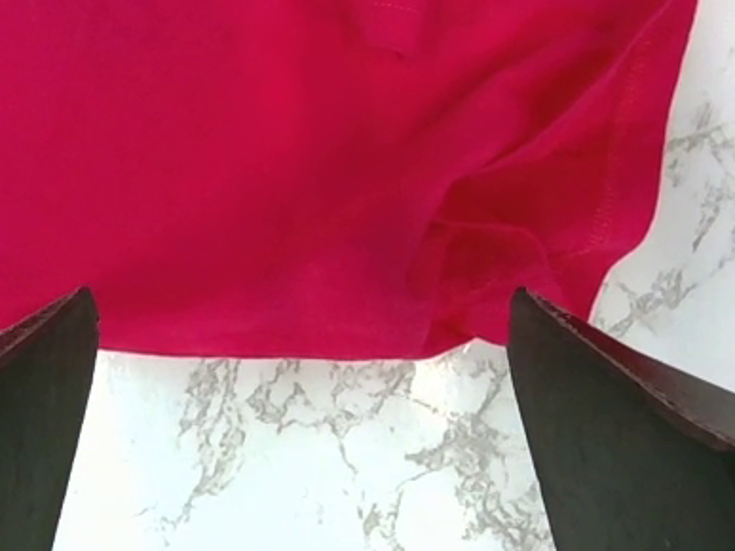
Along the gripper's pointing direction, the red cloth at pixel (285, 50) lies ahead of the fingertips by 134 mm.
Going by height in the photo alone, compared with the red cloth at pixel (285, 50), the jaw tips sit lower.
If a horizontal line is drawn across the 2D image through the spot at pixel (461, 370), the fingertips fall above it.
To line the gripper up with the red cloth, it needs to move 6 mm to the left.
